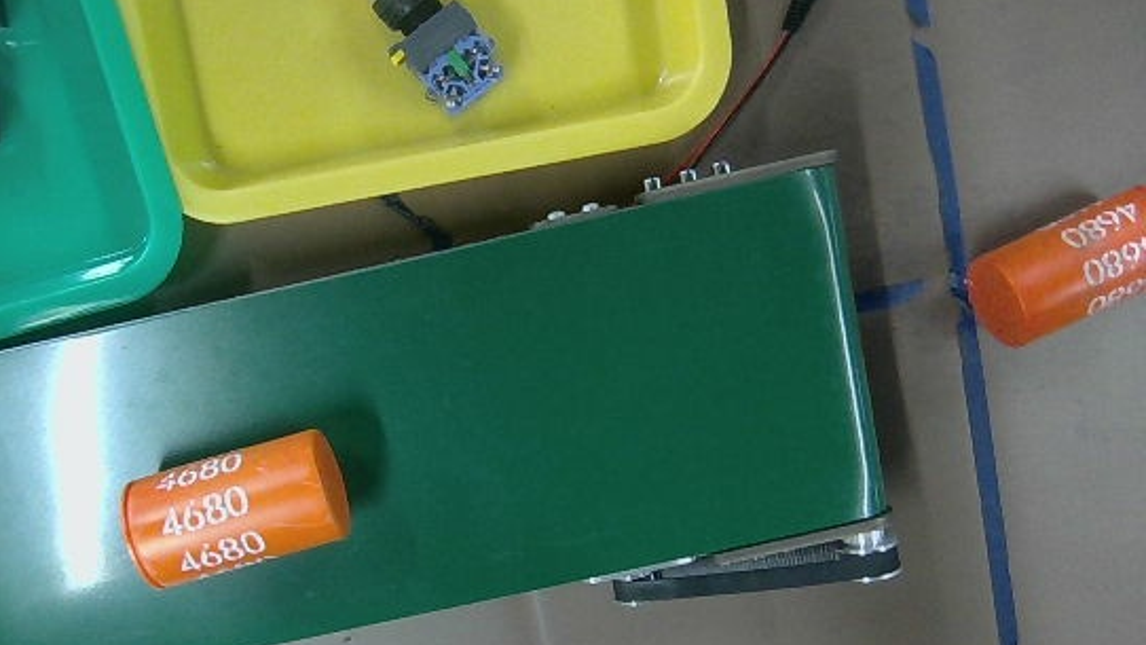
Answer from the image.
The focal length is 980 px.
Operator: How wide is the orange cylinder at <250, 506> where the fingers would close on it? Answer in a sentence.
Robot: The real width of the orange cylinder at <250, 506> is roughly 47 millimeters.
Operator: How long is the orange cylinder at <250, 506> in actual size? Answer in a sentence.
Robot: The maximum extent of the orange cylinder at <250, 506> is roughly 88 millimeters.
